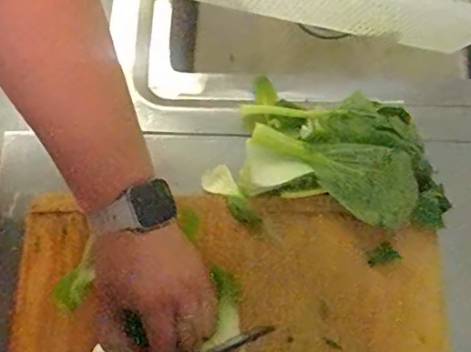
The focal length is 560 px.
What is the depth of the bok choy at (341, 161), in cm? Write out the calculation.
Edge pixels: (201, 177), (442, 219)
Physical span ≈ 23.9 cm
Span in pixels = √((442 - 201)² + (219 - 177)²) = 245 px
Distance from the camera = focal length × physical span / span in pixels = 560 × 23.9 / 245 = 54.6 cm
